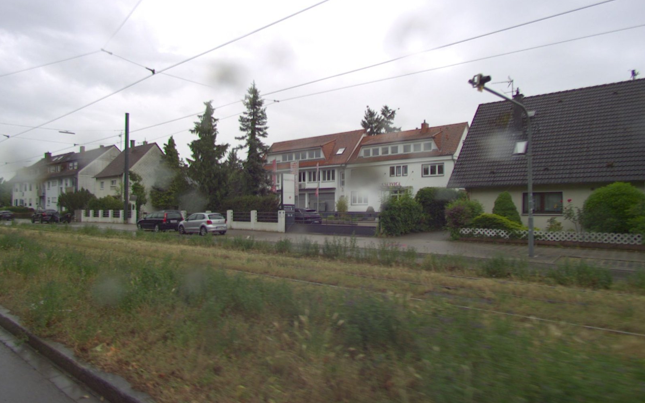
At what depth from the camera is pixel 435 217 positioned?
90.7 feet

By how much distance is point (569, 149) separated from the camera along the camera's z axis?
74.0ft

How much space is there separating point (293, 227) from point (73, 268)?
18786 millimetres

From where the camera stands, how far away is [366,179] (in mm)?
52830

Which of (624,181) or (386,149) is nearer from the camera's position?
(624,181)

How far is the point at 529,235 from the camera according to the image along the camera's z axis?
58.9 feet

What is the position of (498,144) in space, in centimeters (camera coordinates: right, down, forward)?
(1083, -344, 2557)

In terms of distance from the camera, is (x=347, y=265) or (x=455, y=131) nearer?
(x=347, y=265)

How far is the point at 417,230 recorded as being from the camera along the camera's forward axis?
2515 cm

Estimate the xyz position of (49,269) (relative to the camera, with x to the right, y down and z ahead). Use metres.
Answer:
(-5.38, 1.29, 7.59)

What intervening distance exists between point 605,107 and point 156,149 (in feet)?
167

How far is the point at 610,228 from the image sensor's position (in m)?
18.5

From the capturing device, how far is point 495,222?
18836 millimetres

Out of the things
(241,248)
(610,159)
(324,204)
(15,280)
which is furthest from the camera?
(324,204)

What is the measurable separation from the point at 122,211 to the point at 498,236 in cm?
3853

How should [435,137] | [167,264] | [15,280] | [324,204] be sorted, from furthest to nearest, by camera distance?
[324,204] > [435,137] > [167,264] > [15,280]

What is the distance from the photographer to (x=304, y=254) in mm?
13060

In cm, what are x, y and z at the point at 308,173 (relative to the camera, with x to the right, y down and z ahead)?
(-219, -401, 5877)

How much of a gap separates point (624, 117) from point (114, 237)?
1118 inches

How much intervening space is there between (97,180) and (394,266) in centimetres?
5746

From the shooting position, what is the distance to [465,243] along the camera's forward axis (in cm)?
1937

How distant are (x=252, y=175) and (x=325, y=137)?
31388 millimetres

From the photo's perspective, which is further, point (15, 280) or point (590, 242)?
point (590, 242)
